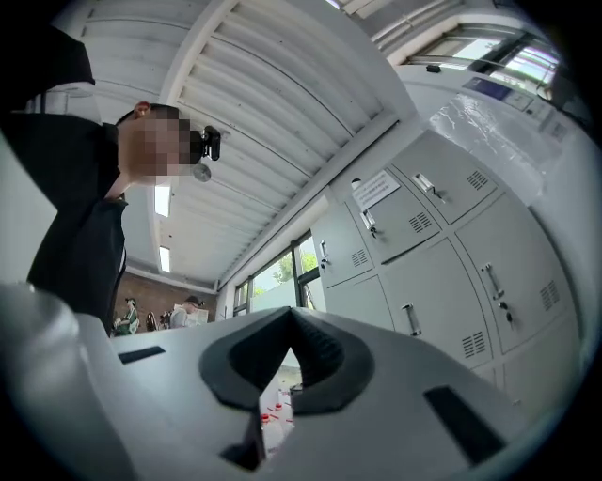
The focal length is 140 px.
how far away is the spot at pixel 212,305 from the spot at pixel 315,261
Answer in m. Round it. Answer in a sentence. As the crow flies, the spot at pixel 315,261 to the spot at pixel 212,305 is 3.9 m.
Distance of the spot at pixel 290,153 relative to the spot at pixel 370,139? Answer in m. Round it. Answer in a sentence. The segment joining the spot at pixel 370,139 and the spot at pixel 290,153 has a length of 0.9 m.
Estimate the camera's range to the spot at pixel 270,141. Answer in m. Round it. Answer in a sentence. Judging by eye, the spot at pixel 270,141 is 1.4 m from the camera.
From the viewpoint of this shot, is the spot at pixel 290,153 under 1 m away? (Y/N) N
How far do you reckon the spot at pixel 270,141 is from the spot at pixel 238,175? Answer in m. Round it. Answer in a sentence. Measured in 3D, the distance from the spot at pixel 270,141 to the spot at pixel 238,175 is 0.6 m.
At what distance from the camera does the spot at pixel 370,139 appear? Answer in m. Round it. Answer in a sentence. From the lens, the spot at pixel 370,139 is about 1.3 m away.
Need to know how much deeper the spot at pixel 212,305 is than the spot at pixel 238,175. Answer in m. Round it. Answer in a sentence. In this image, the spot at pixel 212,305 is behind the spot at pixel 238,175 by roughly 2.3 m.
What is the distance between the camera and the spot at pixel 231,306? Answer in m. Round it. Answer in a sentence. The spot at pixel 231,306 has a depth from the camera of 3.5 m.
